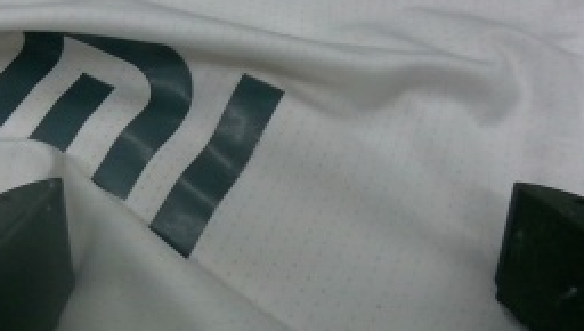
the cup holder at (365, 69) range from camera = Not found.
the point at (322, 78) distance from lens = 13 centimetres.
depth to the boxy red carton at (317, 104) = Boxy red carton not visible.
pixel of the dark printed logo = (149, 133)
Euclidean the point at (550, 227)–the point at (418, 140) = 5 centimetres.
